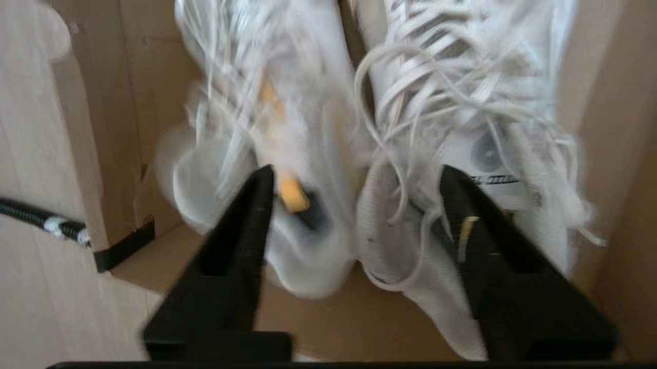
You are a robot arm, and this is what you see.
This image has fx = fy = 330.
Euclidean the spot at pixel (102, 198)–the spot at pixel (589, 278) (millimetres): 367
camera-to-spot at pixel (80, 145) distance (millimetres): 199
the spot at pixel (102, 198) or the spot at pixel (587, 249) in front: spot at pixel (102, 198)
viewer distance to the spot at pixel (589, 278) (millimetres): 266
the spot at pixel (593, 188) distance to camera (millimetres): 247
